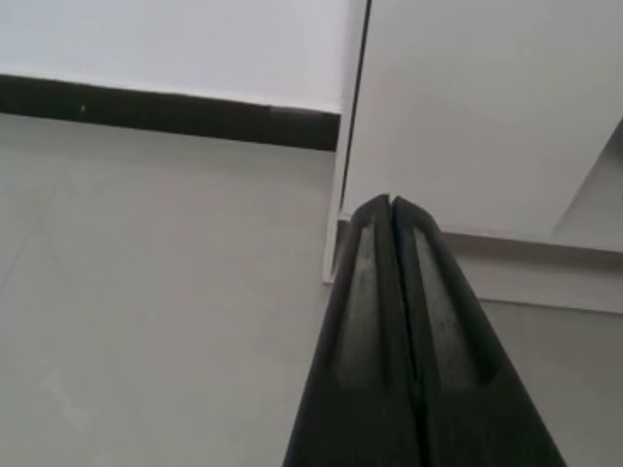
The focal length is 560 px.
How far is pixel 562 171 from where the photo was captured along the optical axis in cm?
58.1

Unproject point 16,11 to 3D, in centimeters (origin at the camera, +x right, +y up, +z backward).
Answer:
(-42.0, 31.7, -82.0)

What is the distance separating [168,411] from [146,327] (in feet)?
0.386

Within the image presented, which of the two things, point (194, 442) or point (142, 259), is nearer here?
point (194, 442)

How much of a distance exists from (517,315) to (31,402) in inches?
24.74

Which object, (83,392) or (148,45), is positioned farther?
(148,45)

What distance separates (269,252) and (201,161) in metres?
0.199

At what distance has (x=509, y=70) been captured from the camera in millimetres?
498

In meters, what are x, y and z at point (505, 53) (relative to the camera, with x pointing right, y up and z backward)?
(0.172, 0.159, -0.485)

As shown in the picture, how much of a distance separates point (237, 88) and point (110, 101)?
203 mm

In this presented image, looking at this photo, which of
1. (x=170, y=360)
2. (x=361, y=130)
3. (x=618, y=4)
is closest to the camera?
(x=618, y=4)

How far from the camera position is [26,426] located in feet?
2.108

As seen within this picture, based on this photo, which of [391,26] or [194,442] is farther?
[194,442]

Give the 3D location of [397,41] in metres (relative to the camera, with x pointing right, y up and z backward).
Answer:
(0.076, 0.167, -0.486)

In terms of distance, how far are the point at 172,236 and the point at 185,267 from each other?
0.190 feet

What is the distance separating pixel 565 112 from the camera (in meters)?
0.523

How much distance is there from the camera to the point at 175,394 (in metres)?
0.673

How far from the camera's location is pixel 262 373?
0.694m

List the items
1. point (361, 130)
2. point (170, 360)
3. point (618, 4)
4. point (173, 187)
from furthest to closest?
point (173, 187) → point (170, 360) → point (361, 130) → point (618, 4)

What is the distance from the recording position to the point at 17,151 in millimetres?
885

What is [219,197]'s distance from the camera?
0.854m

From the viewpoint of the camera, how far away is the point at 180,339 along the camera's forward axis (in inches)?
28.25

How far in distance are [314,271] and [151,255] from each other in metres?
0.226
